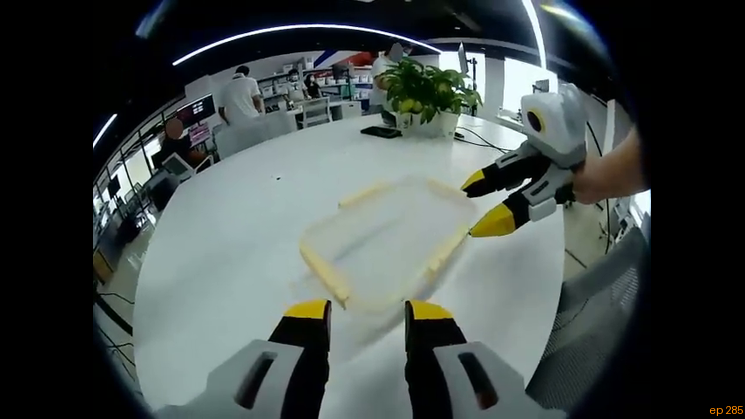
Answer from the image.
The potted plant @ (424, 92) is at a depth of 0.515 m.
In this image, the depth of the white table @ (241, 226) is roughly 0.282 m.
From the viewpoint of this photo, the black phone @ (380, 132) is 0.664 m away.
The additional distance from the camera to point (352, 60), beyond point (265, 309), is 4.094 m.
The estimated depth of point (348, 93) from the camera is 3.640 m.
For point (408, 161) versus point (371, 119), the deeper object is point (371, 119).
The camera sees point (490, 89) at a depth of 2.673 m.
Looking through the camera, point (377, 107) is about 1.378 m away.
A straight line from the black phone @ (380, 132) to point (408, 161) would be 0.290 m long.
